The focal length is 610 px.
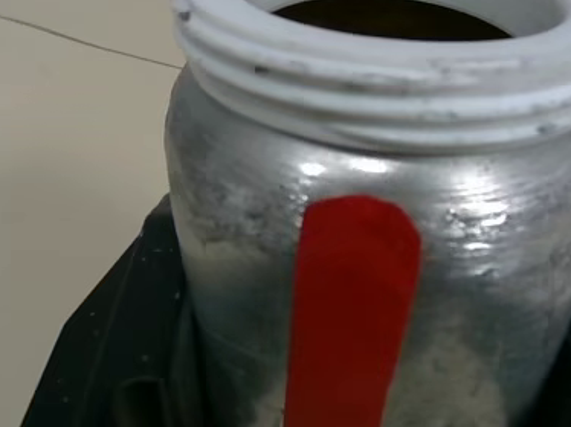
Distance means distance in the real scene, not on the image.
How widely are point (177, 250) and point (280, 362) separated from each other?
0.018 m

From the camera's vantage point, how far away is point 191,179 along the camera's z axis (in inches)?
2.31

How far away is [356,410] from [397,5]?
0.148 ft

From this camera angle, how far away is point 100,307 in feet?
0.212

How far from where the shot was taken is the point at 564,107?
52 mm

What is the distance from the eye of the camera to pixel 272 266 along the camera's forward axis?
5.7cm

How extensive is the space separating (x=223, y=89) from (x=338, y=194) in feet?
0.046

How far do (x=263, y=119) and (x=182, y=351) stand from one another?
25mm

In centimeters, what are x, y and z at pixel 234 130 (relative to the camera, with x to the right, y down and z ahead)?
(-0.5, -0.8, 5.5)

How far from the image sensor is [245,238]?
0.186 ft

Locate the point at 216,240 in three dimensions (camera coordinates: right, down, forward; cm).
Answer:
(-0.7, 0.2, 5.8)

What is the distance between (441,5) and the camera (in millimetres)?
68

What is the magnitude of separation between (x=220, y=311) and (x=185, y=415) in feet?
0.037

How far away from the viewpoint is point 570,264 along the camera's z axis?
0.057 metres

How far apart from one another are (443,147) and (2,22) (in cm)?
32.0

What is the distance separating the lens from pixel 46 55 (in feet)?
0.950

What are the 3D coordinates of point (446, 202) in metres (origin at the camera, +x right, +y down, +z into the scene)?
(0.014, -0.001, 0.053)

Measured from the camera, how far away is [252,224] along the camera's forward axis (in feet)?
0.183
